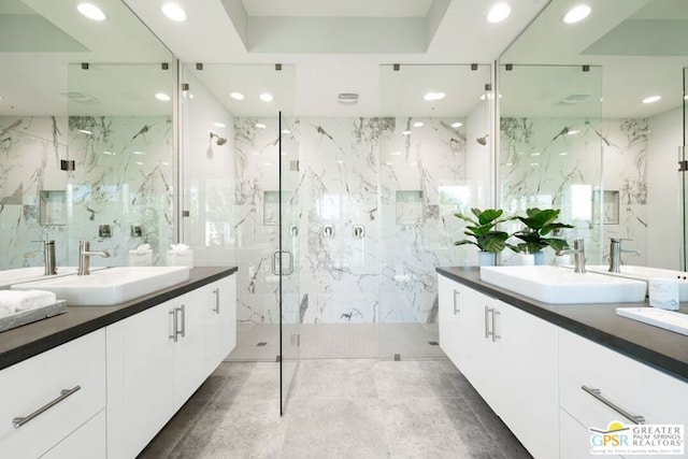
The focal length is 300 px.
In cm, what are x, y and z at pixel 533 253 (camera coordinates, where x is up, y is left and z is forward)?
(-17, -133, 212)

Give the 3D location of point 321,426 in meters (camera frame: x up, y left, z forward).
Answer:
(-1.17, 0.13, 1.81)

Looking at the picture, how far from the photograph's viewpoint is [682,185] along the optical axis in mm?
1174

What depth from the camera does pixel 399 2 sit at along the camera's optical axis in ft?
7.51

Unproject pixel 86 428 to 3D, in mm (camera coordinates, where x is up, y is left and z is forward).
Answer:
(-663, 859, 1014)

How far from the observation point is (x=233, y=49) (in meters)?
2.45

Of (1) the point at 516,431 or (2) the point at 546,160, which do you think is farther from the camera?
(2) the point at 546,160

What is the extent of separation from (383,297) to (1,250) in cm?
296

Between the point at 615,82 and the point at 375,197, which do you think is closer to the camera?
the point at 615,82

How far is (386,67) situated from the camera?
8.75 feet

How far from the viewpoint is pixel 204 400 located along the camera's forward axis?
2107mm

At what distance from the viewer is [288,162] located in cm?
245

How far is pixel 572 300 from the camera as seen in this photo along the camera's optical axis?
1256 millimetres

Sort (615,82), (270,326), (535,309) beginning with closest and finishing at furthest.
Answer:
(535,309) → (615,82) → (270,326)

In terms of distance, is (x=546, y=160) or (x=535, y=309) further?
(x=546, y=160)

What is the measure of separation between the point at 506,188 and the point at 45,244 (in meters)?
2.99

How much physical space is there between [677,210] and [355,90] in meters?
2.59

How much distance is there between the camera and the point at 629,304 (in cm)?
124

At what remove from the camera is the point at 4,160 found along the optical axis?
1200mm

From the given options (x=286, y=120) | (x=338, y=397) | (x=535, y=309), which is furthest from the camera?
(x=286, y=120)

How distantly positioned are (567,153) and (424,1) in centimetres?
151

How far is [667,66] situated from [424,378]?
2275 millimetres

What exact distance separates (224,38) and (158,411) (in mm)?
2453
